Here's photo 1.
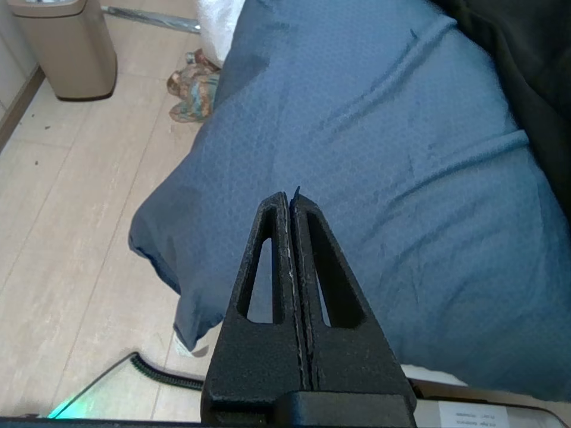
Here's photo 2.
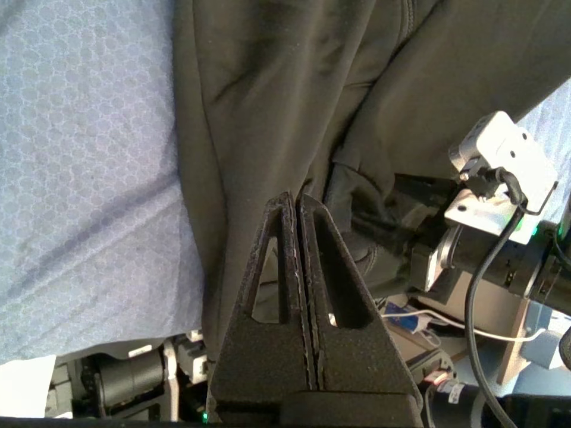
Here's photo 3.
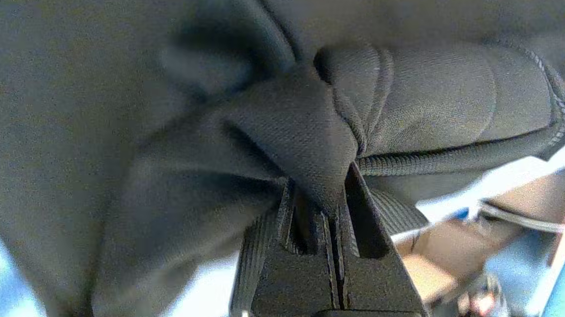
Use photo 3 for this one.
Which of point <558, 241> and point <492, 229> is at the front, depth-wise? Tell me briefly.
Closer: point <558, 241>

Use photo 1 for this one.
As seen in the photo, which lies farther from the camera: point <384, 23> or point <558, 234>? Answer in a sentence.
Point <384, 23> is further.

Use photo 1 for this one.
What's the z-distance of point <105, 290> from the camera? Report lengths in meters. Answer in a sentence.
I'd say 1.001 meters.

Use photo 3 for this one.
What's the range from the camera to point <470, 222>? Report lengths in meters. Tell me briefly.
1.296 meters.

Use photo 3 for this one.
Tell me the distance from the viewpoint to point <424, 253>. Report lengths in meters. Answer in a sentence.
The depth is 1.358 meters.

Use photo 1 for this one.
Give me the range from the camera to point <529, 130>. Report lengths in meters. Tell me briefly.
0.369 meters, roughly.

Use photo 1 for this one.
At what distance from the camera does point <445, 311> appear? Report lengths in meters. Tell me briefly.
Approximately 0.379 meters.

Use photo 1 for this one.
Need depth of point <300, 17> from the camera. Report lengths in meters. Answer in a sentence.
I'd estimate 0.433 meters.

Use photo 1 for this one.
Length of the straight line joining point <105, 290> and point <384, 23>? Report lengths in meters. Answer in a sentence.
My estimate is 0.921 meters.

